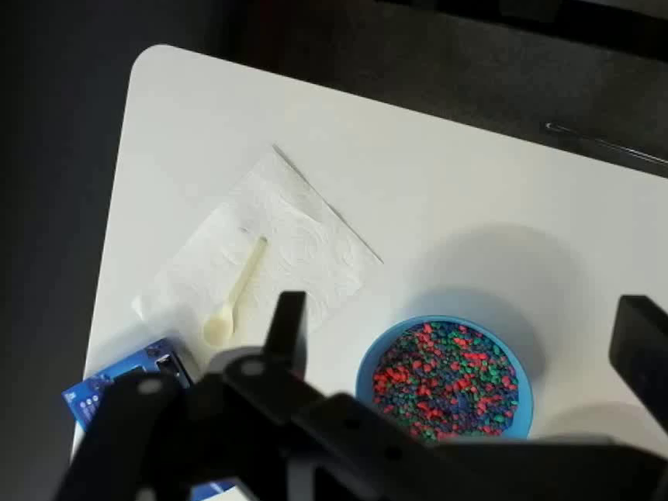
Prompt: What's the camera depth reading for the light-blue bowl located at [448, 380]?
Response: Around 58.7 cm

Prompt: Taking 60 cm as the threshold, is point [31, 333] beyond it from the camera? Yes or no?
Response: Yes

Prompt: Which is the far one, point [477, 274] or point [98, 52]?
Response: Point [98, 52]

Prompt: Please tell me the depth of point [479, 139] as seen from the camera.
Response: Around 57.4 cm

